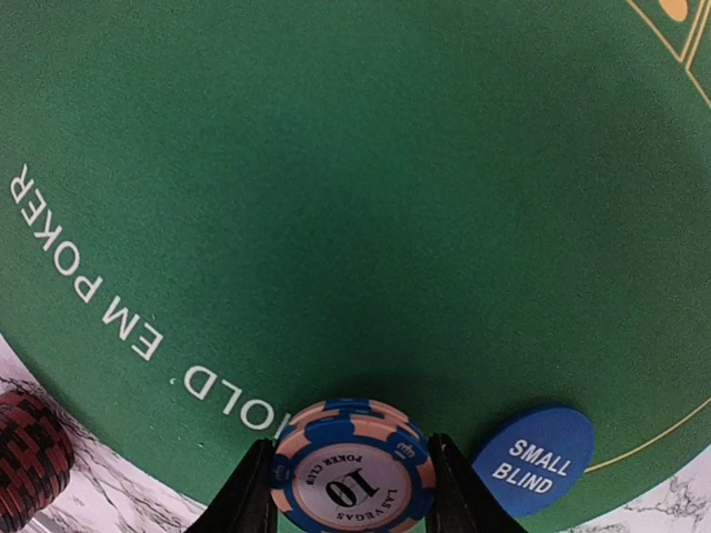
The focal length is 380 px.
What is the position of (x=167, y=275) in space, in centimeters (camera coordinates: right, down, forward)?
(-4.6, 0.3, 9.2)

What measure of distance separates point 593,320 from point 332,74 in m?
0.10

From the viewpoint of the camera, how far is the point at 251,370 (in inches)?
3.82

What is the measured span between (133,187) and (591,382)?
0.15 m

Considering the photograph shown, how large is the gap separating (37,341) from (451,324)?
5.07 inches

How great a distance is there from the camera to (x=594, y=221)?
91 mm

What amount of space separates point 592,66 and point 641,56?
23 mm

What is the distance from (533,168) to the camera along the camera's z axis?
8.8 centimetres

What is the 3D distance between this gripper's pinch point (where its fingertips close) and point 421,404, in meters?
0.02

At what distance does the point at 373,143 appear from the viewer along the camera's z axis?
86 mm

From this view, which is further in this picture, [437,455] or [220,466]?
[220,466]

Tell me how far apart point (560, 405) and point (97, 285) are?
14.1 centimetres

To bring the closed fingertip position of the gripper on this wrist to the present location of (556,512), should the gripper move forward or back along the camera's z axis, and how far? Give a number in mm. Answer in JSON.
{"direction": "forward", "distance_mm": 20}

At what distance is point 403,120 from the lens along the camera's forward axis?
0.280 ft

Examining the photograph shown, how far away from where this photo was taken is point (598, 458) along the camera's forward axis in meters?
0.11

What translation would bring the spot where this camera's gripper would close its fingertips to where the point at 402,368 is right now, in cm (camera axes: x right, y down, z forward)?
(1.4, -2.4, 0.4)

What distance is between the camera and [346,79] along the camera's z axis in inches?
3.27

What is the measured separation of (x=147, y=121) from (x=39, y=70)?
0.154ft

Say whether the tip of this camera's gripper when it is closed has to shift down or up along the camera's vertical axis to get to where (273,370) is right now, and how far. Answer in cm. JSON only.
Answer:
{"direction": "up", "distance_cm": 2.4}

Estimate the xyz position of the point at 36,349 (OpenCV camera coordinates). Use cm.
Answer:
(-10.3, 2.8, 9.6)

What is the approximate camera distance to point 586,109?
0.278ft

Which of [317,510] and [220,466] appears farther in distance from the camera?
[220,466]

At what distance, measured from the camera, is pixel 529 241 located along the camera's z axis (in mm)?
92

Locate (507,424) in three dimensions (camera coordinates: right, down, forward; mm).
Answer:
(48, 48, 101)
